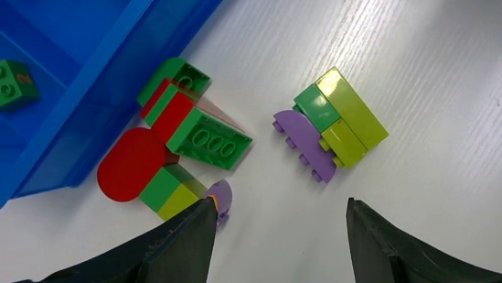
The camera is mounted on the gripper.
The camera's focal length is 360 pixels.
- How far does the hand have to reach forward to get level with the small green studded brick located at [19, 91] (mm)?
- 144 mm
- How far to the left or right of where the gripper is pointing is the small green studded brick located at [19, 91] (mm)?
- Left 211 mm
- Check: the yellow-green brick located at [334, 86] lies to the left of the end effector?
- No
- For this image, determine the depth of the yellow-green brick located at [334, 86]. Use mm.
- 257 mm
